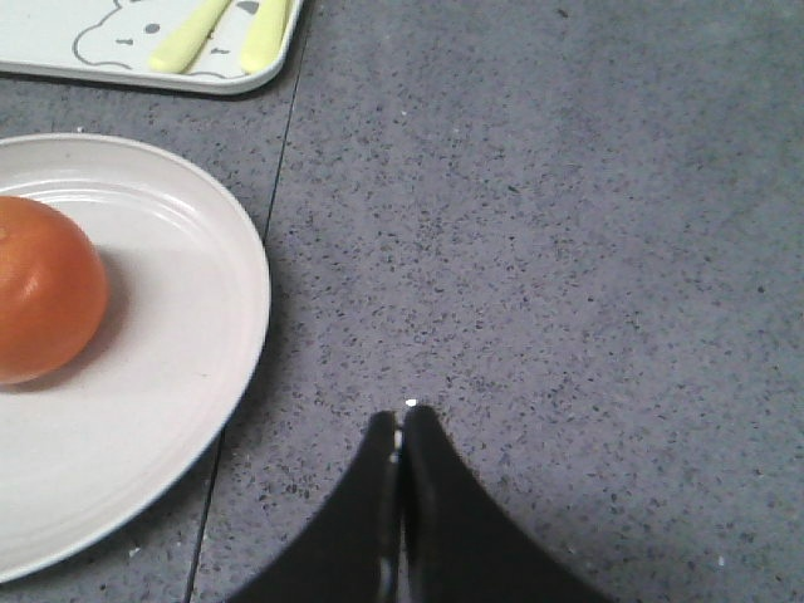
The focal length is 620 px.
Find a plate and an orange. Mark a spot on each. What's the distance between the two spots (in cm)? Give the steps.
Plate: pixel (98, 434), depth ≈ 23.9 cm
Orange: pixel (54, 285), depth ≈ 22.2 cm
Offset in the image plane ≈ 5.7 cm
Depth offset = 23.9 − 22.2 = 1.7 cm
Straight-line distance = √(offset in the image plane² + depth offset²) = √(5.7² + 1.7²) = 5.9 cm
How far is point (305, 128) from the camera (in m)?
0.34
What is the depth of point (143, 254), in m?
0.29
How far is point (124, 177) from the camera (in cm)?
29.8
